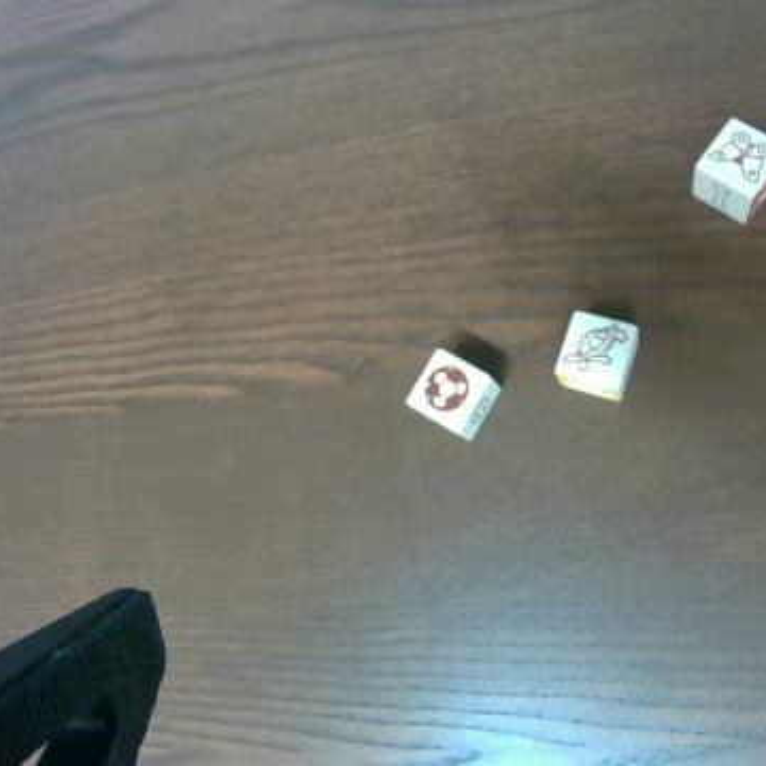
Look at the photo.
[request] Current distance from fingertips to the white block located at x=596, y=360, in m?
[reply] 0.220 m
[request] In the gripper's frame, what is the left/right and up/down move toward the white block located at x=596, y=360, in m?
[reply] right 0.055 m, down 0.053 m
